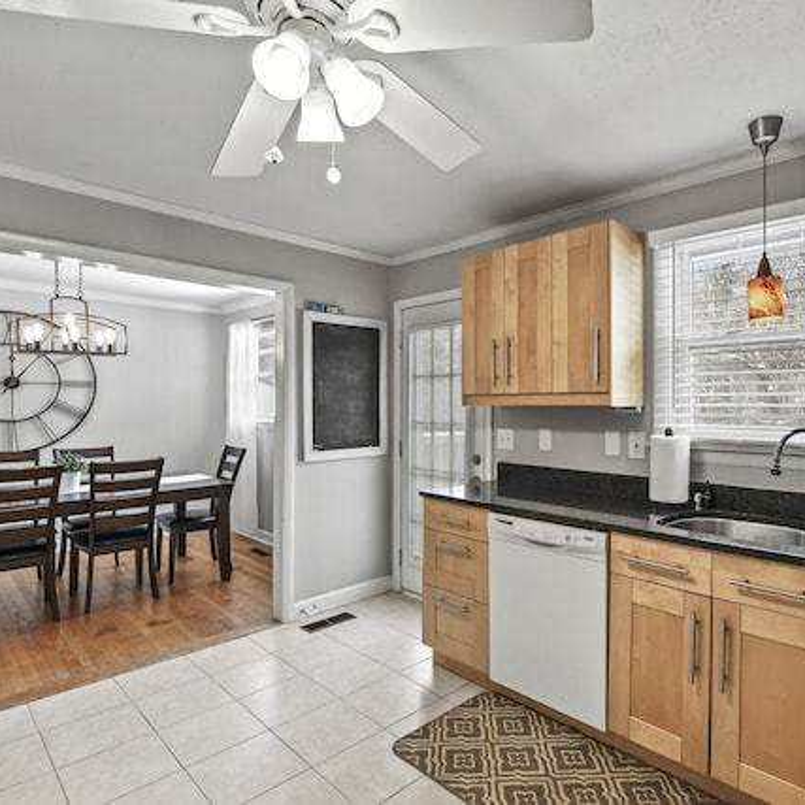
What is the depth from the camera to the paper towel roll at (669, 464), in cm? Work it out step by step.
Edge pixels: (670, 432), (669, 504)
Actual span across the line of sight ≈ 32.7 cm
Span in pixels = √((670 − 669)² + (504 − 432)²) = 72 px
Focal length ≈ 560 px
Distance from the camera = focal length × actual span ÷ span in pixels = 560 × 32.7 ÷ 72 = 254.3 cm
